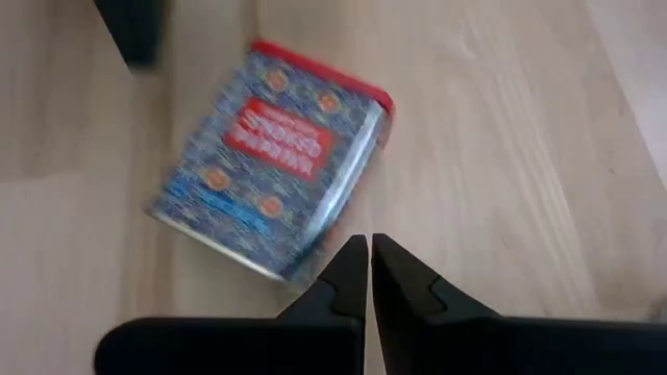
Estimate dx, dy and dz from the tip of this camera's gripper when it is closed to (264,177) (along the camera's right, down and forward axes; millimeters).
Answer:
(-35, -23, 7)

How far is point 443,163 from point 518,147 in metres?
0.039

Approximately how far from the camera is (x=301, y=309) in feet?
0.197

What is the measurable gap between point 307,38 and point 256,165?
0.345ft

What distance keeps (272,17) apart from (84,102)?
0.369ft

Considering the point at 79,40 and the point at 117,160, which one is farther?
the point at 79,40

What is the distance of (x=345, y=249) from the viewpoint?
0.299ft

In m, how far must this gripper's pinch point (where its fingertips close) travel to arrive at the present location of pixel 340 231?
0.050

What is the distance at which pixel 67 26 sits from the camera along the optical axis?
0.194m

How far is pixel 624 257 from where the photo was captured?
6.02 inches

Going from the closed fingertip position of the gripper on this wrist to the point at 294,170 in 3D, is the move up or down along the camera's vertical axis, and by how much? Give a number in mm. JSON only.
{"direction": "up", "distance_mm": 25}

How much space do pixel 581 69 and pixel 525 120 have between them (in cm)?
4.6

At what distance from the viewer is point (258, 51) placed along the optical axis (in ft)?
0.423

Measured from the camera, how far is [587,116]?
173 millimetres

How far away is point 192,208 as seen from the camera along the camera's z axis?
0.371ft

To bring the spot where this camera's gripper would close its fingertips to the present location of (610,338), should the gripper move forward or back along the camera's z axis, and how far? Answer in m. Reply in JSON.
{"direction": "back", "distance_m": 0.074}

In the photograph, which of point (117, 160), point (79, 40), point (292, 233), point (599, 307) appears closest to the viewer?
point (292, 233)

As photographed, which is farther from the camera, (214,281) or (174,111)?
(174,111)

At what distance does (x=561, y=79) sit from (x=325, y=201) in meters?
0.153

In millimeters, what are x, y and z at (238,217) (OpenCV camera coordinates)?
(-32, 9, 113)

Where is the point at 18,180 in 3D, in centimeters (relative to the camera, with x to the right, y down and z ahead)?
(-15.9, -0.4, 16.9)

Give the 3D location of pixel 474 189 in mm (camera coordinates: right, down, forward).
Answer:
(68, 0, 163)

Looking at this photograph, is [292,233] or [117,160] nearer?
[292,233]

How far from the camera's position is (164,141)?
0.173 metres

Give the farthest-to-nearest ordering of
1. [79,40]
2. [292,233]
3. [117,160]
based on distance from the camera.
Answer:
[79,40] → [117,160] → [292,233]

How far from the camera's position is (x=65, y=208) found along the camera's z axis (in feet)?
0.539

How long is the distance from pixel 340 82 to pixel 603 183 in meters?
0.139
